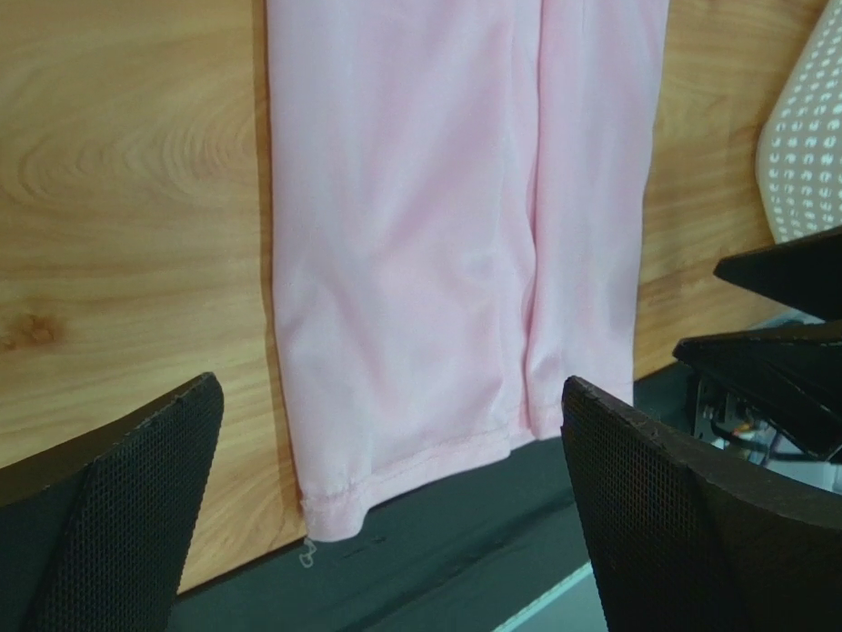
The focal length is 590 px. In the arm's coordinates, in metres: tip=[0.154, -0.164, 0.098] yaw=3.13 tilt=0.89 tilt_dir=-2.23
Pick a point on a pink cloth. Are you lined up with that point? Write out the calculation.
Pink cloth: pixel (467, 85)
Going straight down, the gripper lands at: (239, 315)
Error right in the image ≈ 0.114 m
Error up in the image ≈ 0.095 m
Image right, in the arm's axes = (cos(yaw), sin(yaw)) = (cos(3.13), sin(3.13)) = (-1.000, 0.012)
Image up, in the arm's axes = (-sin(yaw), cos(yaw)) = (-0.012, -1.000)
Move = error right · image right + error up · image up = 0.114 · (-1.000, 0.012) + 0.095 · (-0.012, -1.000) = (-0.115, -0.094) m
New position = tip + move = (0.154, -0.164) + (-0.115, -0.094) = (0.039, -0.258) m
Distance to move = √((-0.115)² + (-0.094)²) = 0.149 m
Lined up (within 0.02 m)? 0.149 ≥ 0.02, so no
